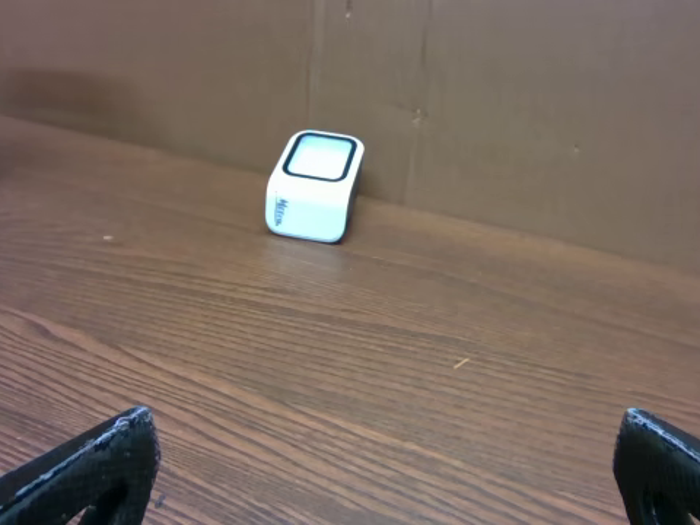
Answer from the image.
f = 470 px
> Is it the case that the surface at (393, 327) is closer to the camera than the surface at (457, 260)?
yes
> Need the camera-distance difference: the surface at (331, 168) minus the surface at (413, 465).
9.5 inches
> What's the camera's distance to the surface at (210, 502)?
10.2 inches
> Depth reading at the surface at (582, 457)?
11.6 inches
> Quick check: how far is the surface at (393, 327) from the surface at (331, 168)?
8.2 inches
